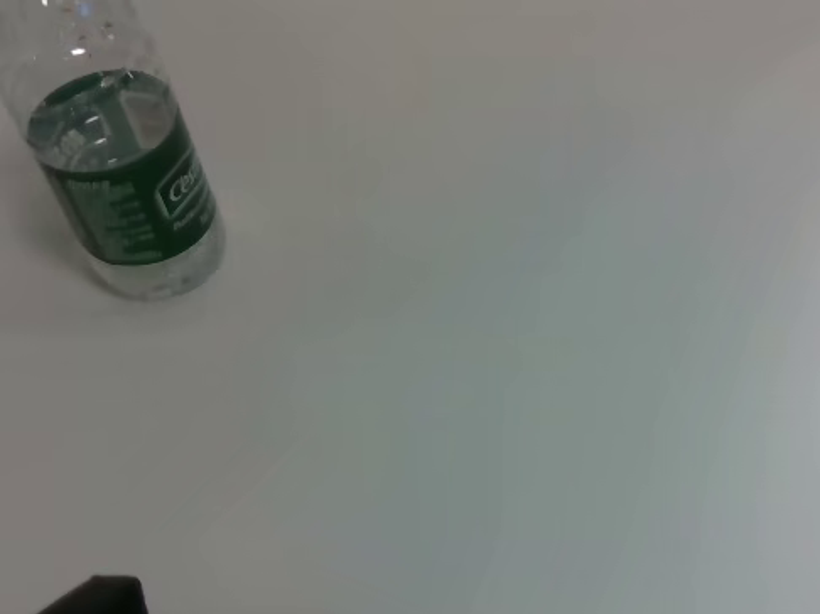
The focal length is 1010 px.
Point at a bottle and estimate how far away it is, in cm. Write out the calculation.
Location: (85, 83)
Endpoints: (41, 166), (179, 112)
Apparent span = sqrt((179 - 41)**2 + (166 - 112)**2) = 148 px
True span ~ 5.5 cm
Distance = focal length * true span / apparent span = 1010 * 5.5 / 148 = 37.5 cm
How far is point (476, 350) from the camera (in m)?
0.430
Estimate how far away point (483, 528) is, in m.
0.379
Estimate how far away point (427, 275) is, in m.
0.453
